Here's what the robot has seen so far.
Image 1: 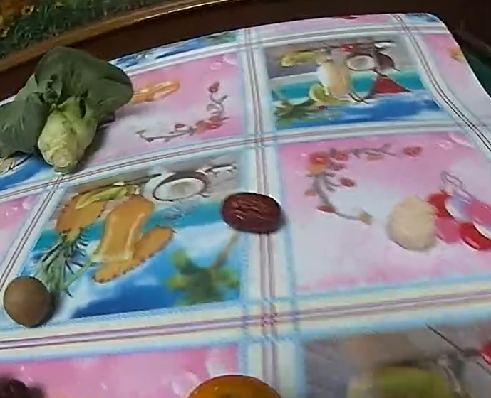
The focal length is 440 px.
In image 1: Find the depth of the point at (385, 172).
0.231 m
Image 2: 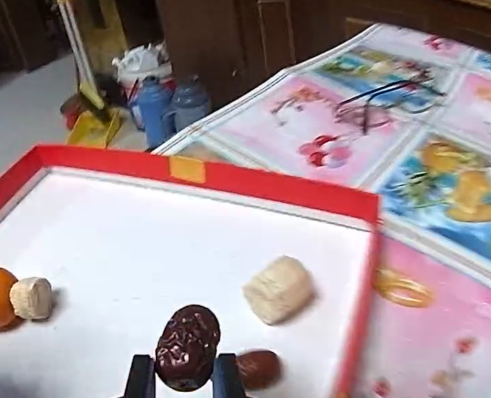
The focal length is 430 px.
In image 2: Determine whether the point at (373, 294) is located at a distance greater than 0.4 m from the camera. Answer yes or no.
no
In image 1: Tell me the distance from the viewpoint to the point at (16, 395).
0.131 m
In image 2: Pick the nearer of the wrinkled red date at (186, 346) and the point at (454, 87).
the wrinkled red date at (186, 346)
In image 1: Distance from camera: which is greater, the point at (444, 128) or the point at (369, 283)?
the point at (444, 128)
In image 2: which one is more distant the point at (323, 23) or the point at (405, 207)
the point at (323, 23)
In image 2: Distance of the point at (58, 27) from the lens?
3.511 m
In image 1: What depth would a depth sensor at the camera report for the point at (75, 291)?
0.193 m
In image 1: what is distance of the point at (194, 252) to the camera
0.200 m
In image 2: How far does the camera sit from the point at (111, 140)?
1.934 m
